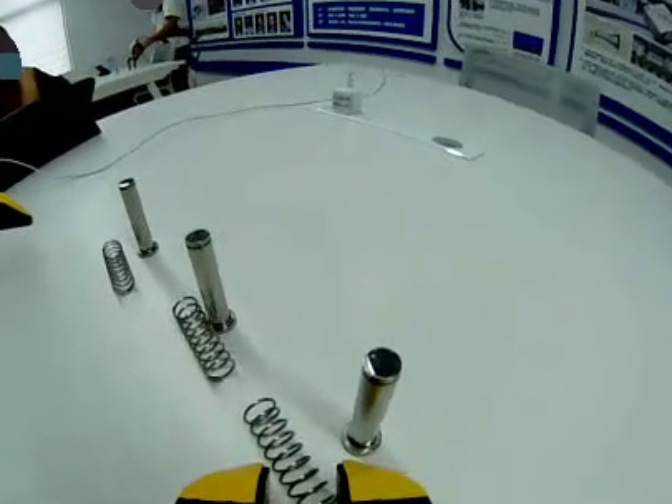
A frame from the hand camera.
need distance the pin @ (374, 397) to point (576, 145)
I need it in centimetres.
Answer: 73.9
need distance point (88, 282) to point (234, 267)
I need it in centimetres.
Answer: 11.0
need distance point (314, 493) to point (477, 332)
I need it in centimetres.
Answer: 12.1
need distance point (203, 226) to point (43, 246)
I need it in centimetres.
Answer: 16.4
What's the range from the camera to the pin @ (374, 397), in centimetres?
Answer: 9.8
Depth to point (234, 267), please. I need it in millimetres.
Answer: 216
